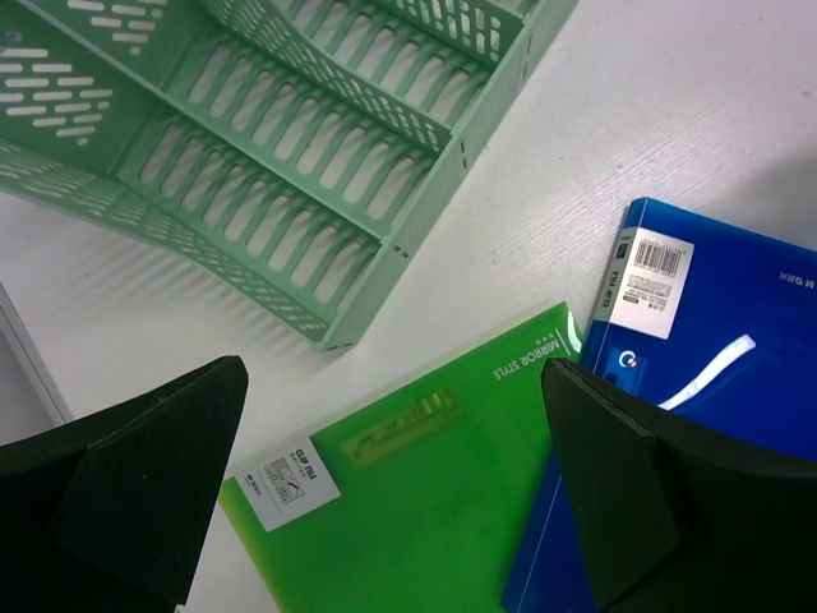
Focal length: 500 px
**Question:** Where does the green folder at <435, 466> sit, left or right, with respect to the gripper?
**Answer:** Right.

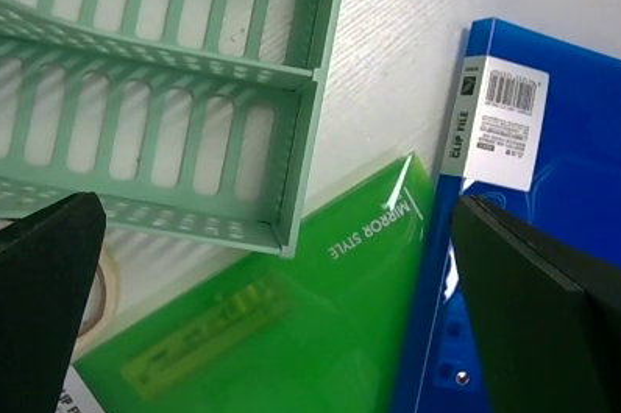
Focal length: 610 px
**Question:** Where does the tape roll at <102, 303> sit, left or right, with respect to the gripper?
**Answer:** Left.

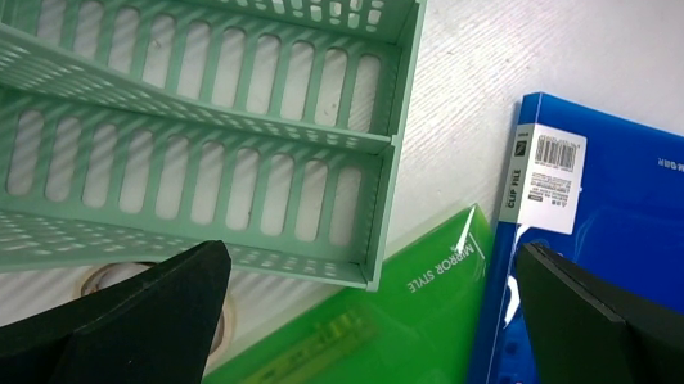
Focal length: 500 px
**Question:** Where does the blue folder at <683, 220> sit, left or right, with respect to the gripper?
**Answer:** Right.

